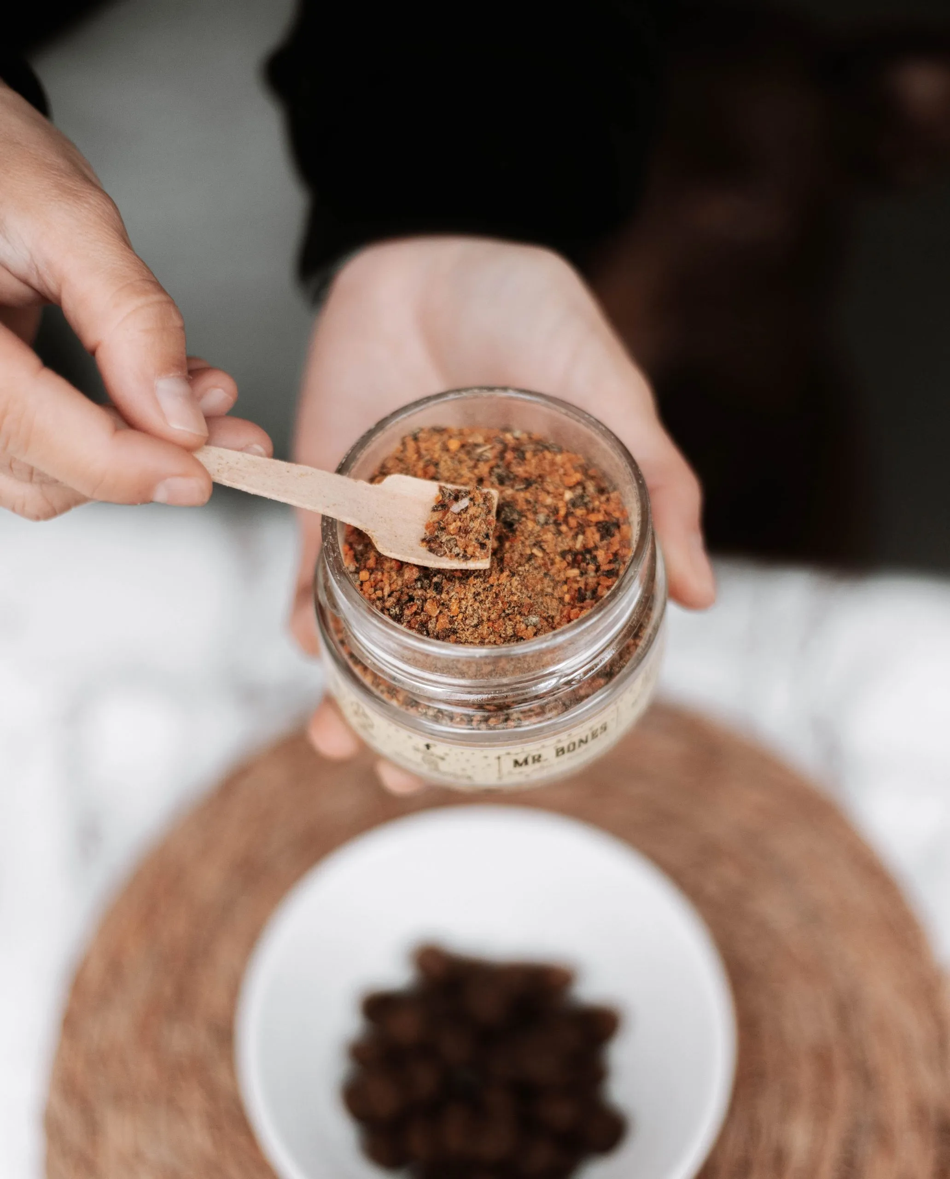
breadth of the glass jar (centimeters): 7.1
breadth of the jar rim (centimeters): 6.6
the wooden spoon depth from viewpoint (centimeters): 28.9
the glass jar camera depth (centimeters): 28.7
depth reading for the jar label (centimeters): 30.2
